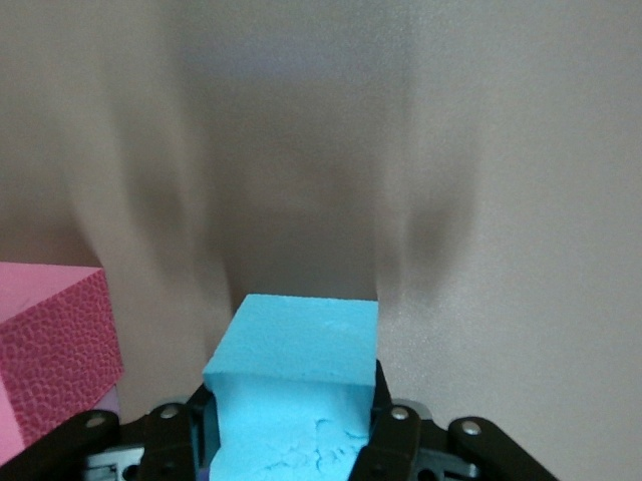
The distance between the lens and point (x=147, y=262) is 17.9 cm.
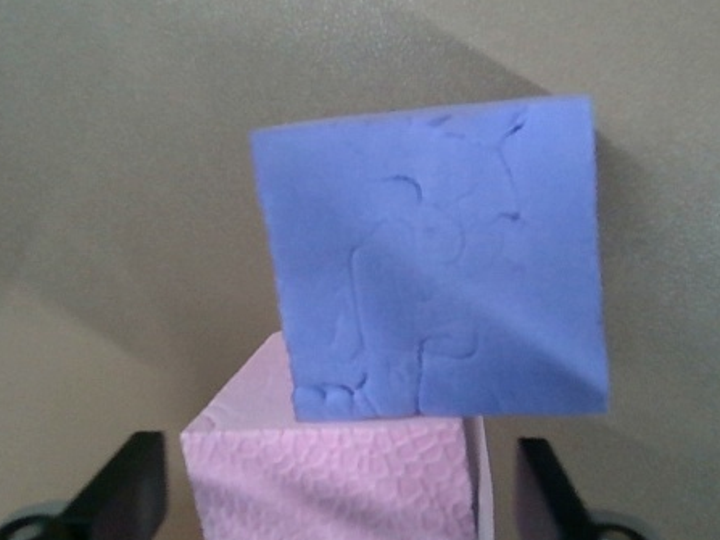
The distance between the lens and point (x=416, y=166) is 11.1 cm.
